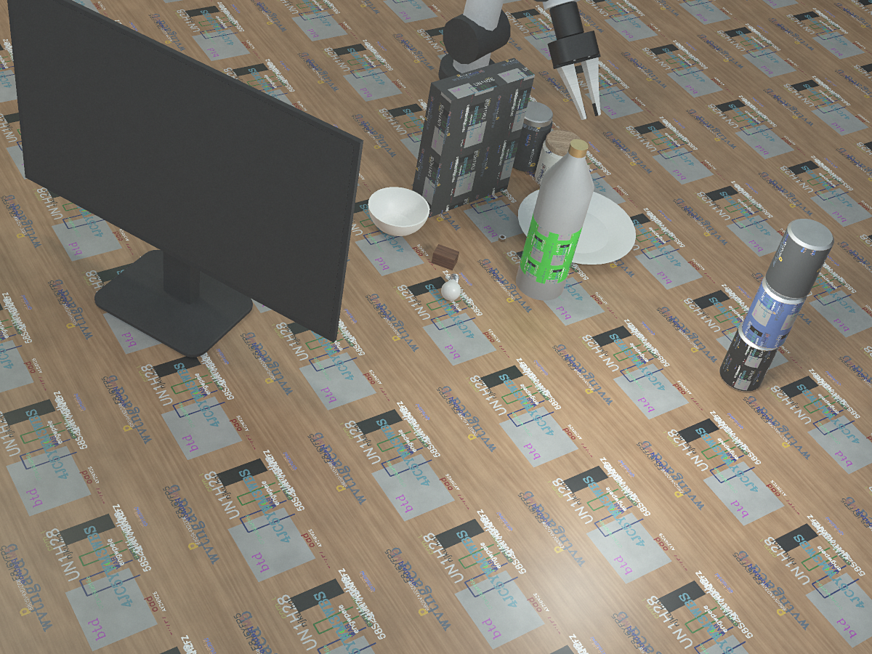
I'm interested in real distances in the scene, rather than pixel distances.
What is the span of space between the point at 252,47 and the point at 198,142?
0.898 m

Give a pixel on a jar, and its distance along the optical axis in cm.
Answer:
(533, 136), 240.2 cm

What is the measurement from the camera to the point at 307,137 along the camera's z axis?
1683 millimetres

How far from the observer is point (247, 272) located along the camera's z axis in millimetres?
1913

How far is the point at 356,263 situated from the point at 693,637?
87.3cm

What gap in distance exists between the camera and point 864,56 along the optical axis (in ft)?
9.864

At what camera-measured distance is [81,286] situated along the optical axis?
2.059 metres

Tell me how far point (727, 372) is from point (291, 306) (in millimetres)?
755

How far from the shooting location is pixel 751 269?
7.732 ft

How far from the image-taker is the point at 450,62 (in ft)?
8.684

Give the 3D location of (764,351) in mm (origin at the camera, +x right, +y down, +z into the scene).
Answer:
(541, 40, 2045)

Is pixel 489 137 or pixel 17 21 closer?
pixel 17 21

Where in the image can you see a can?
(745,363)

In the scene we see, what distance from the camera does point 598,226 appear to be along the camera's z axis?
93.47 inches

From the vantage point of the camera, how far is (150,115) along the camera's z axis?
1820 mm

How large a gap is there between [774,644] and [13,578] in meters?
1.057

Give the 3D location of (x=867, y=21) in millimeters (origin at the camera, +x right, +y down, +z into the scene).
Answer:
(1090, -772, 3136)

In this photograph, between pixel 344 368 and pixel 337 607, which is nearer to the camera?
pixel 337 607

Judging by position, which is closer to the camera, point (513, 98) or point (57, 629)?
point (57, 629)
